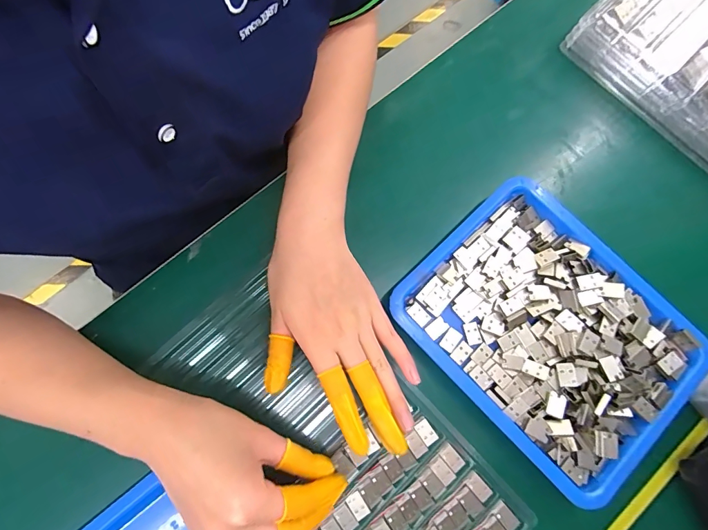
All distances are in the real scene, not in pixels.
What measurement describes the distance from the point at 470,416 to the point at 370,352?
0.360 ft

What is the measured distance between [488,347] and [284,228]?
19.1 centimetres

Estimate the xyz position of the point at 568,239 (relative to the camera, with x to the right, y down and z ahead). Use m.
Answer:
(0.180, -0.021, 0.344)

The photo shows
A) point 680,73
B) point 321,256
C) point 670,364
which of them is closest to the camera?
point 321,256

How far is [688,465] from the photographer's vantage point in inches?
12.22

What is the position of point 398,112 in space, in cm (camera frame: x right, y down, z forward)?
(4.3, -14.8, 38.8)

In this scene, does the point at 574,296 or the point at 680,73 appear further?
the point at 680,73

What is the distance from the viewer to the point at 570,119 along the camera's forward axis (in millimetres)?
409

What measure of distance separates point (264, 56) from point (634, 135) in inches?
14.89

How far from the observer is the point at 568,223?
34.6 cm

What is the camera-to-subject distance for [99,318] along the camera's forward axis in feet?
1.00

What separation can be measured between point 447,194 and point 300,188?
0.532 feet

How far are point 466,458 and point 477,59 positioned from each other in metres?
0.37

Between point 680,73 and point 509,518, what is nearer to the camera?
point 509,518

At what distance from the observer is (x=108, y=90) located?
170 millimetres

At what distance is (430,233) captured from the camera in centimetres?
37.4

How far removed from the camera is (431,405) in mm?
318

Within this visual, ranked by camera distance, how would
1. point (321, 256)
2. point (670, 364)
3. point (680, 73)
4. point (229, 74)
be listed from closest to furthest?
point (229, 74) → point (321, 256) → point (670, 364) → point (680, 73)

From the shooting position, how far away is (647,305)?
13.17 inches

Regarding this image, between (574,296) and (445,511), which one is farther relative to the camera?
(574,296)

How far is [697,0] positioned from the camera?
1.449ft

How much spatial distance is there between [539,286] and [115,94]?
321 mm

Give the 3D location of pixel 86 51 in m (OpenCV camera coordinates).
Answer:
(-0.108, -0.086, 0.154)
